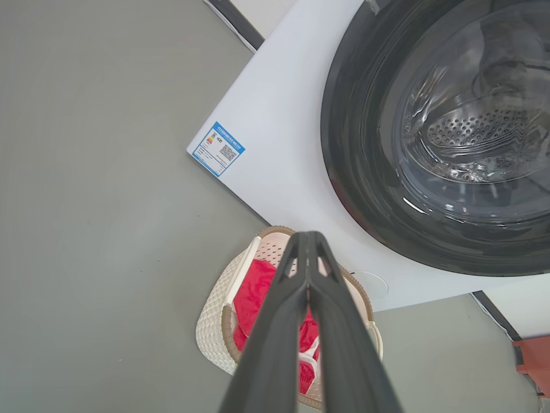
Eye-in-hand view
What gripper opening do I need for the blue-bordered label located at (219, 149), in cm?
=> 7.1cm
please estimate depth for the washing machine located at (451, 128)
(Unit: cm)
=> 41.5cm
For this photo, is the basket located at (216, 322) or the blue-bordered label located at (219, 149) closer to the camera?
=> The basket
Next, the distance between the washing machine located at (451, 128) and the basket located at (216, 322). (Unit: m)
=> 0.439m
